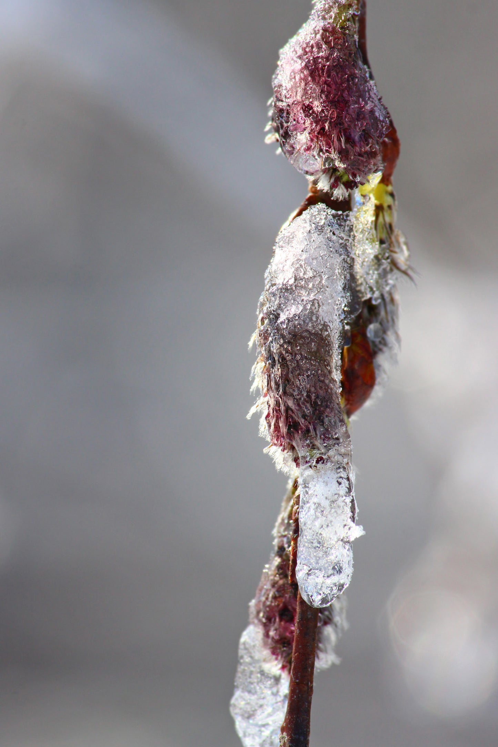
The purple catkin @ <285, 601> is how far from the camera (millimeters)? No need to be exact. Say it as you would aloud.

Seventy millimetres

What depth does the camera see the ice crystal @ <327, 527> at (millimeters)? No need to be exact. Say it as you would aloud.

Fifty-six millimetres

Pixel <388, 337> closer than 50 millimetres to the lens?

Nope

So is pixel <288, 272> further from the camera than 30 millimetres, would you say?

Yep

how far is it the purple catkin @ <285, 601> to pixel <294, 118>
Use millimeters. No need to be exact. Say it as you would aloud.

Forty-four millimetres

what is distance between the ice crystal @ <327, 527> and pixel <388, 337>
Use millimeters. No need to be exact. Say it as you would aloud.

Twenty-two millimetres

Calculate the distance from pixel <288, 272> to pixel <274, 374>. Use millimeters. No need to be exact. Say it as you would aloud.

Eight millimetres

